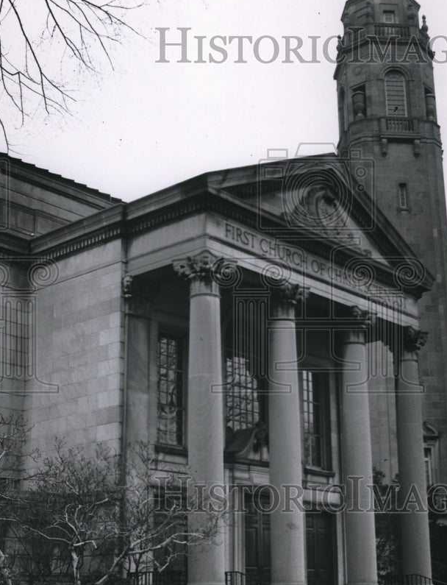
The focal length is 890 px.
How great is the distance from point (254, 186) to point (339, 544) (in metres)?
13.6

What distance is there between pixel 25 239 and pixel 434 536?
20.3 metres

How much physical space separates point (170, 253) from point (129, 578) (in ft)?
27.9

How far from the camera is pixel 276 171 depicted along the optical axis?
88.1 ft

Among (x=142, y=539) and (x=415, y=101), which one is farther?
(x=415, y=101)

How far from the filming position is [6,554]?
77.9 feet

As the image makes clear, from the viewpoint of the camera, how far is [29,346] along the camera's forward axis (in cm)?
2721

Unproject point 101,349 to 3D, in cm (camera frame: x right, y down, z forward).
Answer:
(-347, 160, 2540)

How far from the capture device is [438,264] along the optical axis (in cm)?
4075

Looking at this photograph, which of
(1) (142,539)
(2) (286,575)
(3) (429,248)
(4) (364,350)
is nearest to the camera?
(1) (142,539)

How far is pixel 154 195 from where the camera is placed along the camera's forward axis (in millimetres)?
24709

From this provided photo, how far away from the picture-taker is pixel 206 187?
23773mm

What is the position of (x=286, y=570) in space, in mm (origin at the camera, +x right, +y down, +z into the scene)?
(1692, 7474, 24179)

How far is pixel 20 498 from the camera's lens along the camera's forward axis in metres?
23.3

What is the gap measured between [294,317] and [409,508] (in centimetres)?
917

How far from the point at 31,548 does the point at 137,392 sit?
4.96 m

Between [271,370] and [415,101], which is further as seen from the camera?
[415,101]

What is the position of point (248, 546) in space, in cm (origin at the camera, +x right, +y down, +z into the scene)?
(77, 792, 2805)

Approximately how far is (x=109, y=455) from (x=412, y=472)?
12.1 metres

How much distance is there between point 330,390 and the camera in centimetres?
3313

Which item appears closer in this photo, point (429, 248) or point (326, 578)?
point (326, 578)

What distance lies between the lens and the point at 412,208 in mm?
41276

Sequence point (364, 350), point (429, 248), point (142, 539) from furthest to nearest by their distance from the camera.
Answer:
point (429, 248), point (364, 350), point (142, 539)
